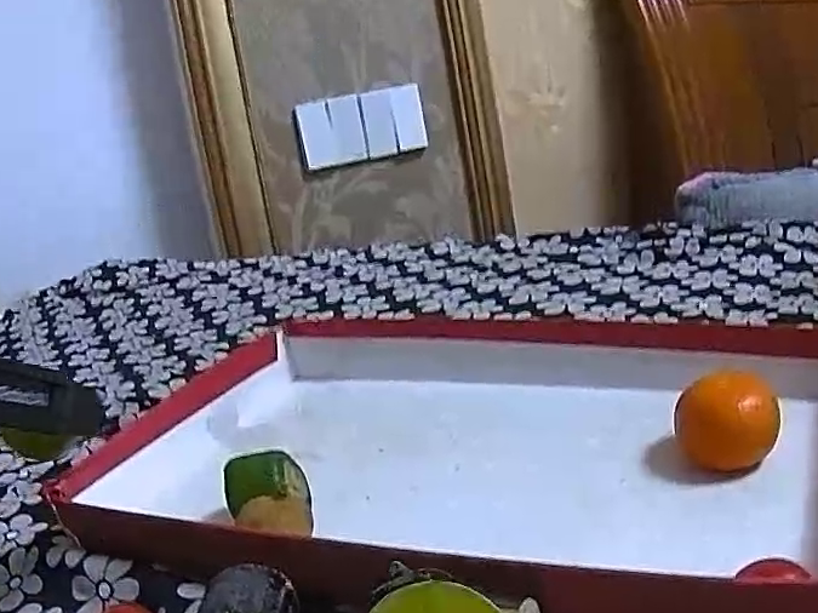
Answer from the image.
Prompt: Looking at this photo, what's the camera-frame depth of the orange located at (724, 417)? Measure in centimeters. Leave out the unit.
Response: 33.8

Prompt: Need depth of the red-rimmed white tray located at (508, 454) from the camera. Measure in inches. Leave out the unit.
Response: 15.6

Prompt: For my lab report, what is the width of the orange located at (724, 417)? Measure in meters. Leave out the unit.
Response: 0.043

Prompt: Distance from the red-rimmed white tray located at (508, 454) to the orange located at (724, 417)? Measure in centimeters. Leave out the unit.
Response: 10.0

